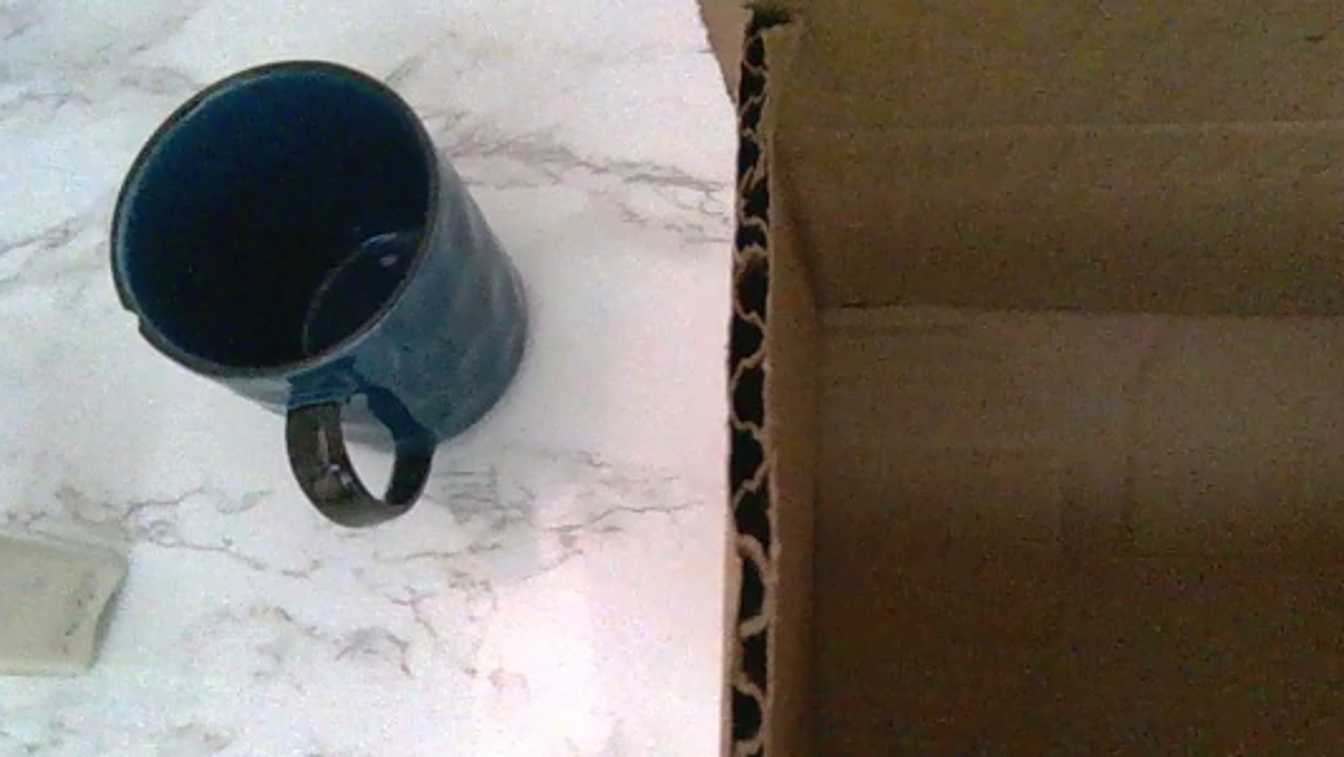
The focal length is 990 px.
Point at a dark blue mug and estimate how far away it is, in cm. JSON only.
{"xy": [306, 256], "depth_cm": 32.2}
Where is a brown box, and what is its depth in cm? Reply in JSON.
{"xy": [1055, 412], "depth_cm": 21.2}
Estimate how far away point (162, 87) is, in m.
0.370
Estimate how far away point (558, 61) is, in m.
0.350
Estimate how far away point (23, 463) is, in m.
0.343
